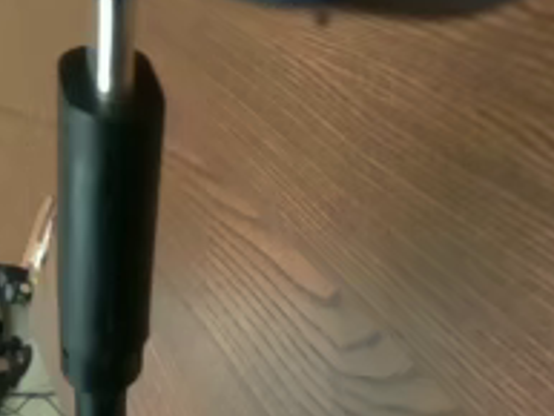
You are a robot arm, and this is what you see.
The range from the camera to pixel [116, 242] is 8.4 centimetres.
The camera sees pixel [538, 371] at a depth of 35.2 centimetres.
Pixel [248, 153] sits 56.7 centimetres from the camera.
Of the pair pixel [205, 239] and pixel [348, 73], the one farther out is pixel [205, 239].
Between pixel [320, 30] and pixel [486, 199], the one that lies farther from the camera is pixel [320, 30].
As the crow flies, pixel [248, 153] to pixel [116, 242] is 48.5 centimetres.
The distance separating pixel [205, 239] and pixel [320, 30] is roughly 15.6 centimetres.
